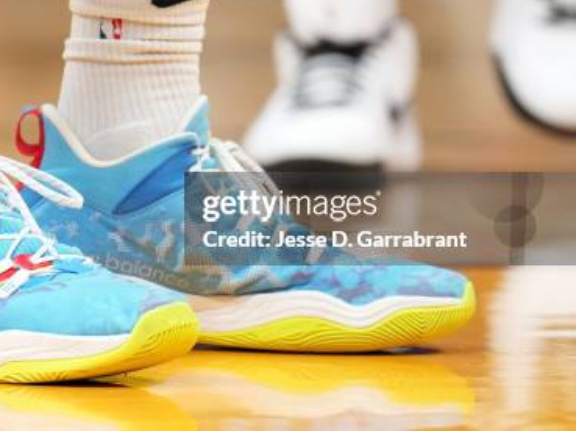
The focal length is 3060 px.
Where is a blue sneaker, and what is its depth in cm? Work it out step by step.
Position in the image: (219, 289)
Edge pixels: (19, 149), (453, 330)
Span in pixels = √((453 - 19)² + (330 - 149)²) = 470 px
Actual span ≈ 32.3 cm
Distance from the camera = focal length · actual span / span in pixels = 3060 · 32.3 / 470 = 210.3 cm
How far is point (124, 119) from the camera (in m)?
2.14
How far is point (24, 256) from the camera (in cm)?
199.6
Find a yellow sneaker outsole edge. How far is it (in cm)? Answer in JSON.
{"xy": [125, 356], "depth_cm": 191.1}
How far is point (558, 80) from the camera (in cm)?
286.6
